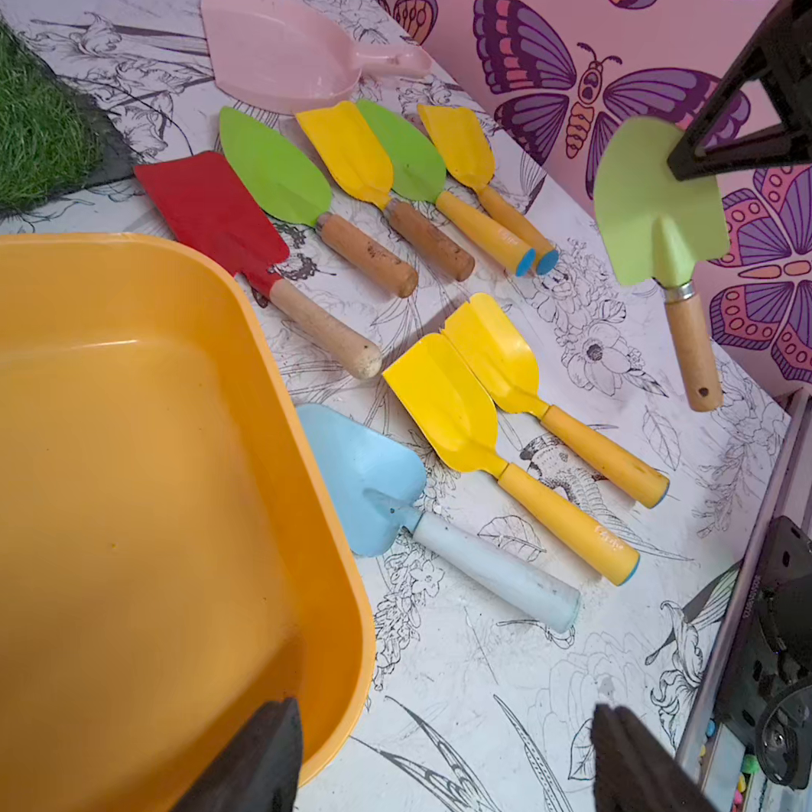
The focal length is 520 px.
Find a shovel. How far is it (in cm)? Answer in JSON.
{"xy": [659, 215], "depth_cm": 32.0}
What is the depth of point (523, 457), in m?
0.376
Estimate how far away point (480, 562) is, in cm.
29.3
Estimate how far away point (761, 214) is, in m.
0.516
